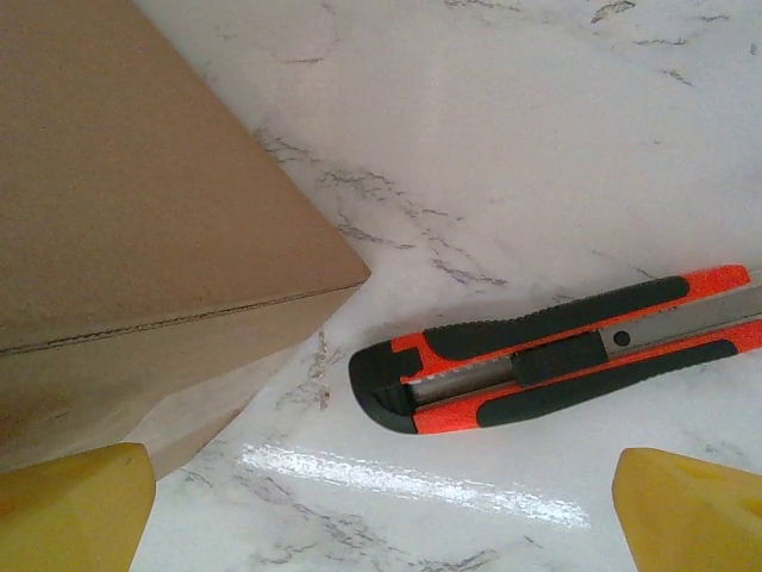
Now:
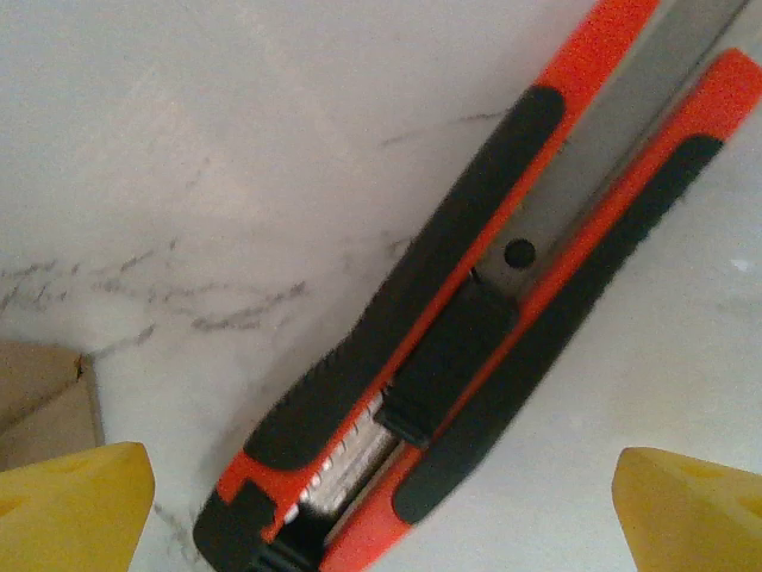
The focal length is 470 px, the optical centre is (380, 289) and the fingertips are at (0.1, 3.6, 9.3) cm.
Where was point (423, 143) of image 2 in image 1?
[609, 264]
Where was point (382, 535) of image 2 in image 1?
[459, 421]
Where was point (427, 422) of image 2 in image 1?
[534, 378]
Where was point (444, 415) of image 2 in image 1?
[542, 381]
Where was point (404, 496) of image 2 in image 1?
[486, 408]
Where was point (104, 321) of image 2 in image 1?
[390, 226]
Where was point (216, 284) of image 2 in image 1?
[463, 251]
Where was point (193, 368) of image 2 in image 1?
[413, 280]
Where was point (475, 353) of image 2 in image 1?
[575, 364]
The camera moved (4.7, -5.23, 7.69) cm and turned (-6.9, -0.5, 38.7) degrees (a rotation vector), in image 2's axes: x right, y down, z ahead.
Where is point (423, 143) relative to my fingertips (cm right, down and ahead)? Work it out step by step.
Match in image 1: (609, 264)
Lens distortion: small
With the camera's turn undone = (609, 264) rotated by (6.9, 0.5, -38.7) degrees = (534, 65)
Parallax in x = 534 - 423 = 111 px
Pixels from centre = 534 - 380 = 154 px
Depth = (focal length * move right - pixels from centre * move ahead) / parallax = (470 * 4.7 - 154 * 7.69) / 111 = (2209 - 1184.26) / 111 = 1024.74 / 111 = 9.2 cm
Right of the camera = (x - centre x) * depth / focal length = (423 - 380) * 9.2 / 470 = 0.8 cm
Down from the camera = (y - centre y) * depth / focal length = (143 - 289) * 9.2 / 470 = -2.9 cm
From the fingertips = (right, down, depth) - fingertips = (0.8, -2.9, 9.2) - (0.1, 3.6, 9.3) = (0.7, -6.5, -0.1) cm
Is that point where the fingertips would close? no
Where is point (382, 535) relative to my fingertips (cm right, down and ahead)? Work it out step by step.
Match in image 1: (459, 421)
Lens distortion: small
With the camera's turn undone = (459, 421) rotated by (6.9, 0.5, -38.7) degrees = (507, 288)
Parallax in y = 288 - 535 = -247 px
Pixels from centre = 288 - 289 = -1 px
Depth = (focal length * move down - pixels from centre * move ahead) / parallax = (470 * (-5.23) - (-1) * 7.69) / (-247) = (-2458.1 - (-7.69)) / (-247) = -2450.41 / (-247) = 9.9 cm
Right of the camera = (x - centre x) * depth / focal length = (382 - 380) * 9.9 / 470 = 0.0 cm
Down from the camera = (y - centre y) * depth / focal length = (535 - 289) * 9.9 / 470 = 5.2 cm
From the fingertips = (right, down, depth) - fingertips = (0.0, 5.2, 9.9) - (0.1, 3.6, 9.3) = (-0.1, 1.6, 0.6) cm
Is that point where the fingertips would close? maybe
